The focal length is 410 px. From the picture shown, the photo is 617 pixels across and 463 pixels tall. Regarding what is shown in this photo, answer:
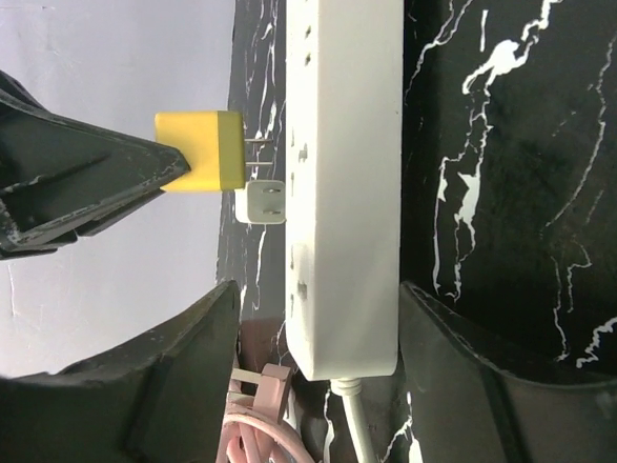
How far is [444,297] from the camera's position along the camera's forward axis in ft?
0.433

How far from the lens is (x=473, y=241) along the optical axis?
120 millimetres

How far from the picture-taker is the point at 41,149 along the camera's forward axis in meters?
0.195

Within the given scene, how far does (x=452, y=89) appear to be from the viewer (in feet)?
0.418

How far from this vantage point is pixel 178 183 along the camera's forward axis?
0.218 meters

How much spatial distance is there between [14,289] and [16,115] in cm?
35.4

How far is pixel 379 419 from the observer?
168mm

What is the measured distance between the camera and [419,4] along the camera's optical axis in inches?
5.58

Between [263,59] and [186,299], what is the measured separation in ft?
1.142

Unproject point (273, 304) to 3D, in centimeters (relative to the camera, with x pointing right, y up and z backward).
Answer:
(-2.4, -5.1, -29.0)

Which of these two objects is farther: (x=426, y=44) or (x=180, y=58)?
(x=180, y=58)

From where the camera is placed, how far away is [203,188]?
220 millimetres

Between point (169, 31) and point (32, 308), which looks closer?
point (169, 31)

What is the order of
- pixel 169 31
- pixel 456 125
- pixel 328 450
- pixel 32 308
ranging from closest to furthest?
pixel 456 125 < pixel 328 450 < pixel 169 31 < pixel 32 308

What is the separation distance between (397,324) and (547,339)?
0.154ft

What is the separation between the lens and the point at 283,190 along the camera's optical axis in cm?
25.6

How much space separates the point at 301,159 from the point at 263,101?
0.173 metres

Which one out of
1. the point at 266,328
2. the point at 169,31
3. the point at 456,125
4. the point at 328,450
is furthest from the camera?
the point at 169,31

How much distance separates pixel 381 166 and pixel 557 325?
0.067 m

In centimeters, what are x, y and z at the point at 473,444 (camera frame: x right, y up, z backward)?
(2.9, -3.7, -7.0)

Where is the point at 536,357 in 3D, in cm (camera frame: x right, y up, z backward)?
(4.5, -2.5, -7.9)

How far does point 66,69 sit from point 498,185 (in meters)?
0.429

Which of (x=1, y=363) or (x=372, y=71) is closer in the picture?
(x=372, y=71)
